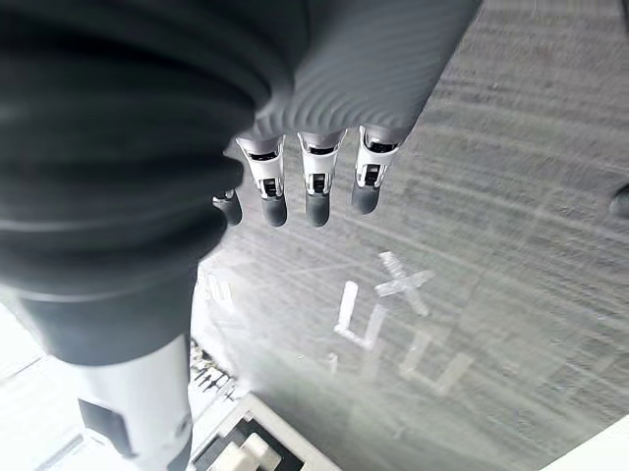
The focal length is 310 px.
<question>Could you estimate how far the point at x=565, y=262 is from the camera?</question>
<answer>About 62.2 centimetres.</answer>
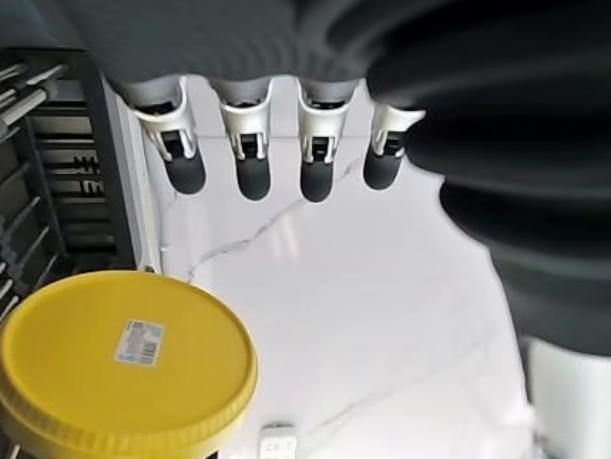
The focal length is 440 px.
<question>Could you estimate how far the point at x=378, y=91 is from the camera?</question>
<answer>About 7.4 centimetres.</answer>
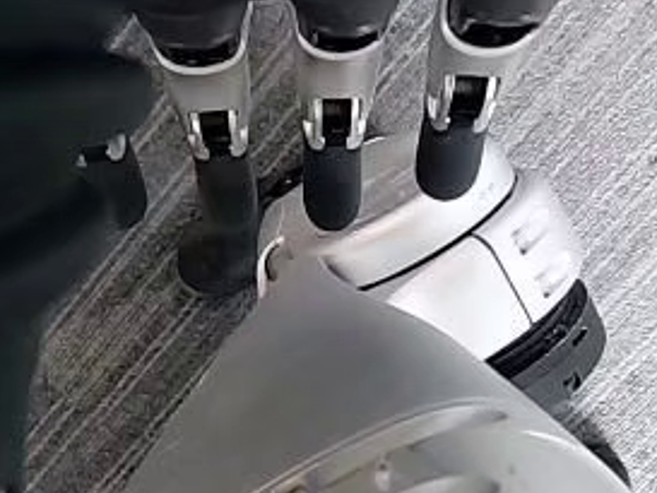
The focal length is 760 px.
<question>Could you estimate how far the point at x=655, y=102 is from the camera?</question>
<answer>About 58.4 centimetres.</answer>
